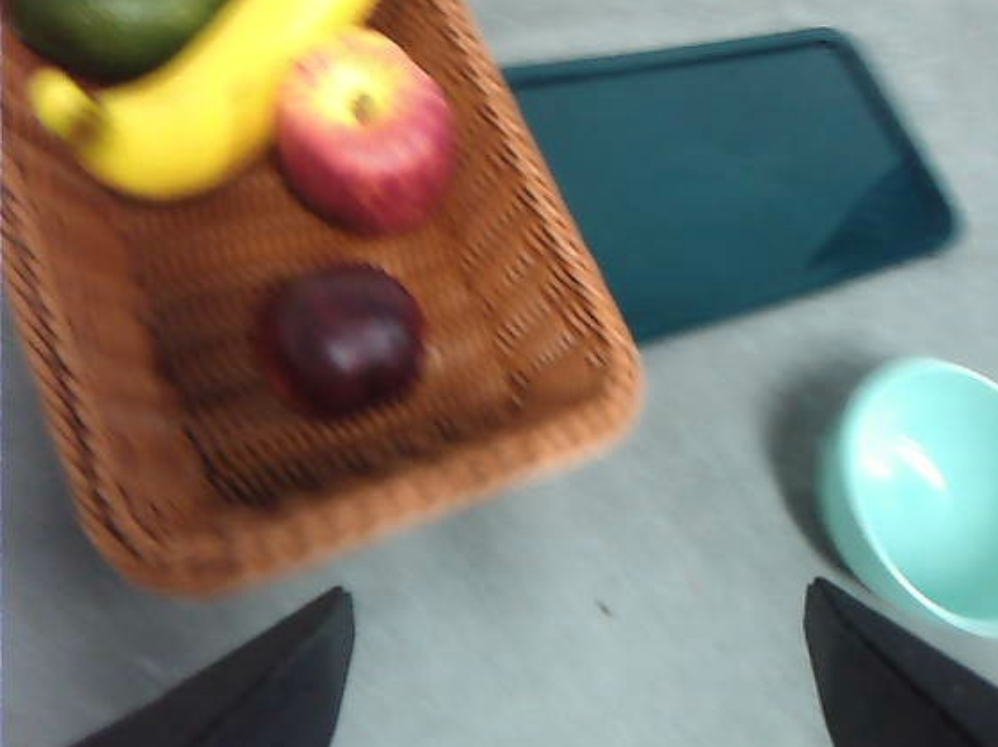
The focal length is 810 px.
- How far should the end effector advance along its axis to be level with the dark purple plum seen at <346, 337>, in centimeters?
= 16.7
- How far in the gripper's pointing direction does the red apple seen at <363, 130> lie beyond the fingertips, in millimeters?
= 217
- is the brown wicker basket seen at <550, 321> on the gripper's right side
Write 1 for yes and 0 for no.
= 0
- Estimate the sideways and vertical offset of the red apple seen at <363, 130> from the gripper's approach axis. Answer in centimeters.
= left: 8.3; up: 6.3
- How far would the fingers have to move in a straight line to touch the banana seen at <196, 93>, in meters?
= 0.283
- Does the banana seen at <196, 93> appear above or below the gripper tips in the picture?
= above
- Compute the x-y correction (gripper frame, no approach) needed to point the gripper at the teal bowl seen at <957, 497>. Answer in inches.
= right: 7.5; down: 4.5
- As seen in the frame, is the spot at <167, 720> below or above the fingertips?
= below
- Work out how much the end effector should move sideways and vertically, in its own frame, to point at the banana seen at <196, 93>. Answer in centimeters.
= left: 14.8; up: 7.6
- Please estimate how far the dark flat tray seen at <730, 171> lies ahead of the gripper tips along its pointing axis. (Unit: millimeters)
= 363
